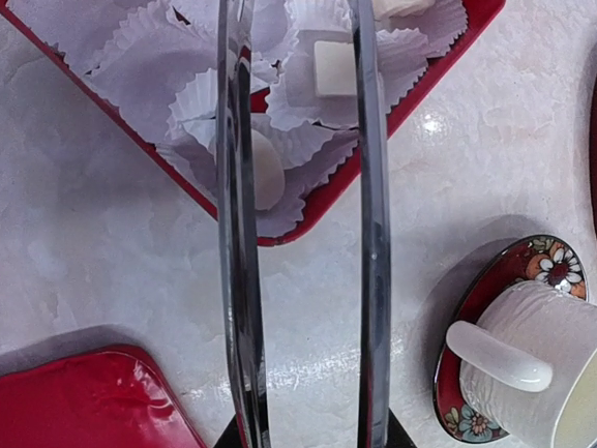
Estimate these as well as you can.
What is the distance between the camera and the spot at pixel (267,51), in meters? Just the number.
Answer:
0.152
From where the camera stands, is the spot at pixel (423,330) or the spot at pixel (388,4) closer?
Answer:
spot at pixel (388,4)
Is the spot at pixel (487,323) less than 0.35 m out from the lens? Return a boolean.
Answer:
True
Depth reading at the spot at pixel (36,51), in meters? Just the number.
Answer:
0.145
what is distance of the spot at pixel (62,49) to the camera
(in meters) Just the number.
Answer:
0.122
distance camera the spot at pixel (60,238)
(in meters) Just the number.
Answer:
0.159
